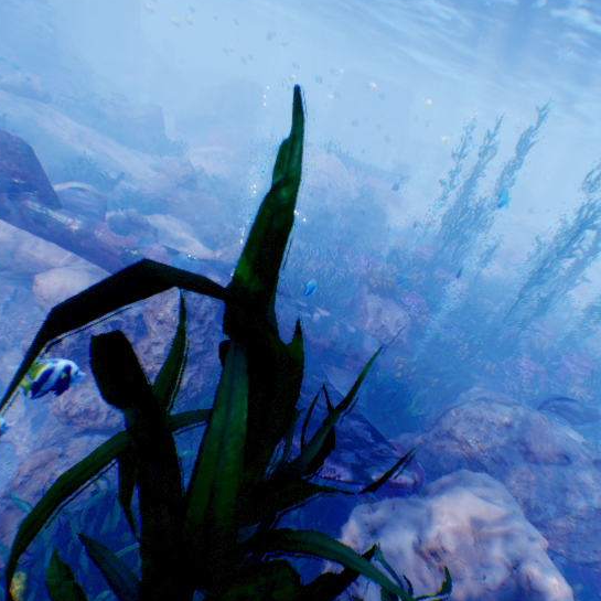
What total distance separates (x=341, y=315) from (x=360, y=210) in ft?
38.5

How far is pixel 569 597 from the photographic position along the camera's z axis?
14.2ft

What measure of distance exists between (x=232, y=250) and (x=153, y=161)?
13.3 m

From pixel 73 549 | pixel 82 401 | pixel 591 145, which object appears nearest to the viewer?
pixel 73 549

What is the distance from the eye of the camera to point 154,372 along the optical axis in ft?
23.9

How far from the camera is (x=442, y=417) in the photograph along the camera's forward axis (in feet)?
25.9

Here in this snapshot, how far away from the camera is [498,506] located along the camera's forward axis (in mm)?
5129

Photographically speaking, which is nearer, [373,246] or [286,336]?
[286,336]

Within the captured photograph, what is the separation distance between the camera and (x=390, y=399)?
889cm

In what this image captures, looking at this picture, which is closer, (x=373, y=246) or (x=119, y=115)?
(x=373, y=246)

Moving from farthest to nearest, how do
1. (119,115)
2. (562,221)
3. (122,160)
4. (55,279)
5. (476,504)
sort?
(119,115) → (122,160) → (562,221) → (55,279) → (476,504)

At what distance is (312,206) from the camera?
22.4 metres

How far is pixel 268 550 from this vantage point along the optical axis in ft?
1.71

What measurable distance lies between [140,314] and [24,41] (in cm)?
2280

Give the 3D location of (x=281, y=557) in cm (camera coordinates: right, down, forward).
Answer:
(-29, 416, 549)

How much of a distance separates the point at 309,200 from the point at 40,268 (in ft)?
50.8

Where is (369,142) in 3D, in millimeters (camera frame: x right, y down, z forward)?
(8829, -19559, 44906)

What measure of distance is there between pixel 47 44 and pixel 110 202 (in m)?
14.4

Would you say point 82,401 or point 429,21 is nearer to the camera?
point 82,401

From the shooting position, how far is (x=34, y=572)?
14.0 ft

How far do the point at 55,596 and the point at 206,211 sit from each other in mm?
16646

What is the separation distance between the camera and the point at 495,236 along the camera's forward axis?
31.0 m

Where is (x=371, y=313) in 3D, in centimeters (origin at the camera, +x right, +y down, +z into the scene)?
(251, 49, 1227)
